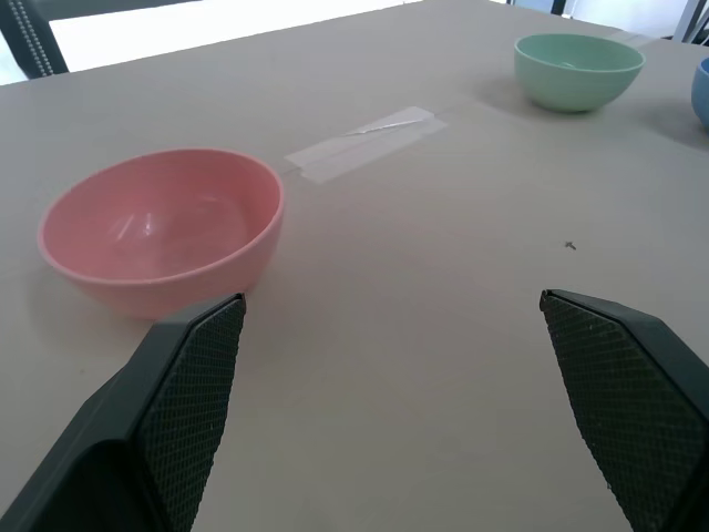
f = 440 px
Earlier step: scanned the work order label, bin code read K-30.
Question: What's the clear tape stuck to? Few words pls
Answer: the tabletop

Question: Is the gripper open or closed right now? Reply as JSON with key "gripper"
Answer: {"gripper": "open"}

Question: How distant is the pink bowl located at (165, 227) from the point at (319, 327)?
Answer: That's roughly 141 millimeters.

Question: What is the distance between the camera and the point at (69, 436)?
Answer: Somewhere near 57 millimeters.

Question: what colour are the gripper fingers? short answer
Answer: black

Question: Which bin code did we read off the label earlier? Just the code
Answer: K-30

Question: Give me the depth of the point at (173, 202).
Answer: 316 millimeters from the camera.

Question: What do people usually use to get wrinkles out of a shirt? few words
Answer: a clothes iron

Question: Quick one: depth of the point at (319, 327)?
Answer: That's 255 millimeters.

